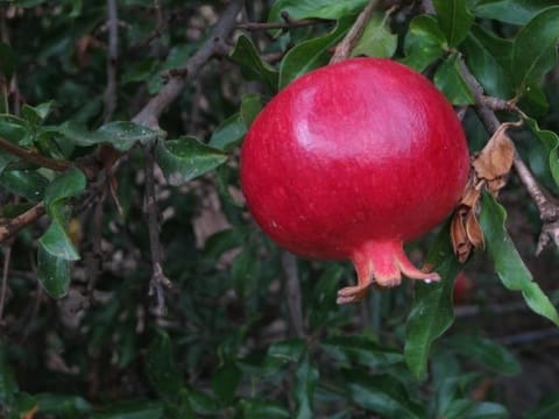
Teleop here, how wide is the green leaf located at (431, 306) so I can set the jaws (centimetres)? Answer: 1.8 centimetres
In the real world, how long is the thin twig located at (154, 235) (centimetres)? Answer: 7.6 centimetres
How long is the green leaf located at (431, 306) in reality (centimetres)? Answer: 6.6 centimetres
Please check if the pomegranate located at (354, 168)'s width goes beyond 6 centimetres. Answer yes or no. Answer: Yes
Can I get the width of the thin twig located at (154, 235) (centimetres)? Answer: 0.4 centimetres
